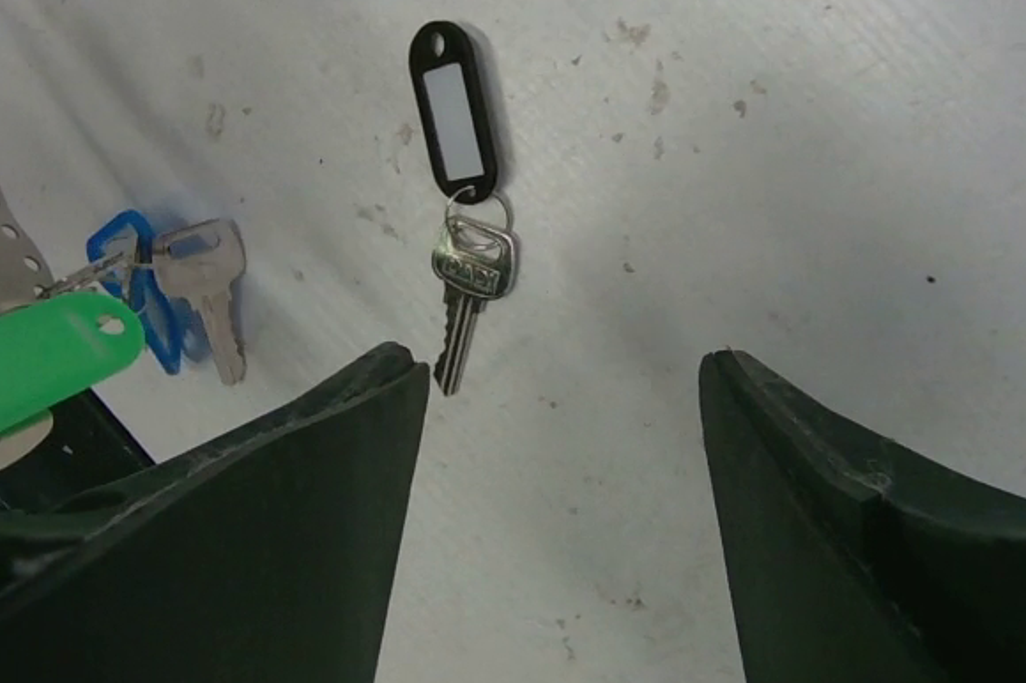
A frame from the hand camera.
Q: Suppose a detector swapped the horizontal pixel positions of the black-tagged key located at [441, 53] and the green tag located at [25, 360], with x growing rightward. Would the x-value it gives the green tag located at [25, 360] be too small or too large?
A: Too large.
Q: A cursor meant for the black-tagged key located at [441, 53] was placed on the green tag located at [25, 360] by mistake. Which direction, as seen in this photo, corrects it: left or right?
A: Right.
